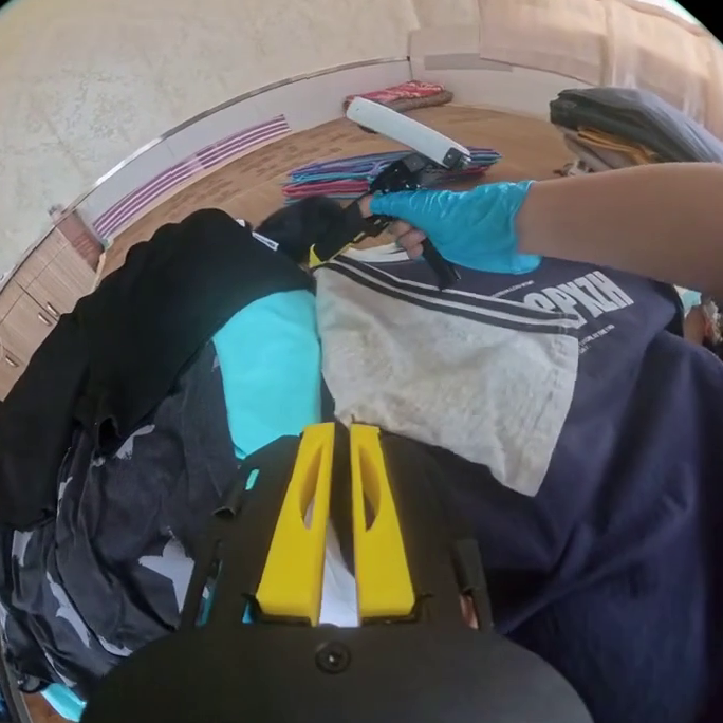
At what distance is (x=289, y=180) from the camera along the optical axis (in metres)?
0.680

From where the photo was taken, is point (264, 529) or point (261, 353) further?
point (261, 353)

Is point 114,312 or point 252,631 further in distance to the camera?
point 114,312

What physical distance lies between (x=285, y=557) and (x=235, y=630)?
0.93 inches

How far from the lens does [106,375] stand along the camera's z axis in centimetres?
30.0

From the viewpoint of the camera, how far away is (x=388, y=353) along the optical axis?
0.906 feet

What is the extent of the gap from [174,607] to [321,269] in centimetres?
40.7

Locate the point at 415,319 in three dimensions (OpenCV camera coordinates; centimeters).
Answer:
(5.8, -4.6, 32.0)

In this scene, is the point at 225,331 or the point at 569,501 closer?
the point at 569,501

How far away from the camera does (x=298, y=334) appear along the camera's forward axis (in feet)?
0.961

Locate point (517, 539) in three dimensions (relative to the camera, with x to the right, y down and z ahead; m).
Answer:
(0.105, 0.111, 0.156)

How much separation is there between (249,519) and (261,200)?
955 millimetres

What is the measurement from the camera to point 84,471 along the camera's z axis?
0.678 feet

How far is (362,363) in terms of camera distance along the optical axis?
264 millimetres

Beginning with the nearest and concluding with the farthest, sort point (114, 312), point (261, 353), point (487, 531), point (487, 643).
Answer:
1. point (487, 643)
2. point (487, 531)
3. point (261, 353)
4. point (114, 312)

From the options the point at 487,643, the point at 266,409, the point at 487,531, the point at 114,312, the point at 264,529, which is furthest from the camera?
the point at 114,312

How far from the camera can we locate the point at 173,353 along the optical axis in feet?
0.909

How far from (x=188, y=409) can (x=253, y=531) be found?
0.192 m

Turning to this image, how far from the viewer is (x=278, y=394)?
0.229 metres

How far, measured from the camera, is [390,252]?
438mm

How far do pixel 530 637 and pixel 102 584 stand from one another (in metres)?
0.329

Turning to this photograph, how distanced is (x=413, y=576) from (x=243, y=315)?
0.291 m

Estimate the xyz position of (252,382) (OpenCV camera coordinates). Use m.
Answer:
(-0.089, 0.015, 0.234)
